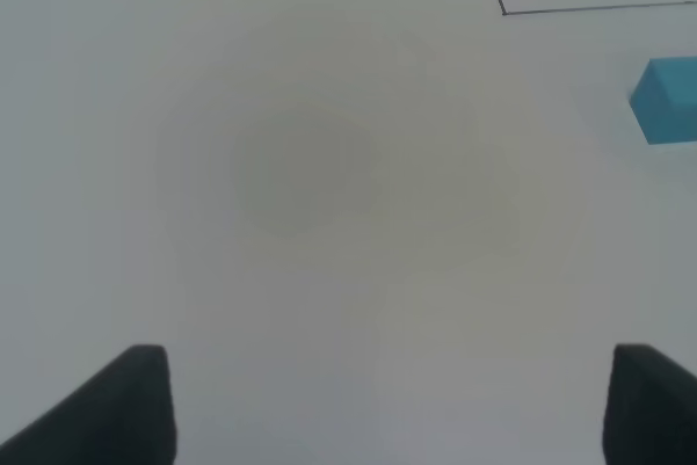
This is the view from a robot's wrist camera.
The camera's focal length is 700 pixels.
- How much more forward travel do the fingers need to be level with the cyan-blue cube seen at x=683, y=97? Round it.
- 32 centimetres.
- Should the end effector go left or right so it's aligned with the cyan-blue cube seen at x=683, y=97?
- Right.
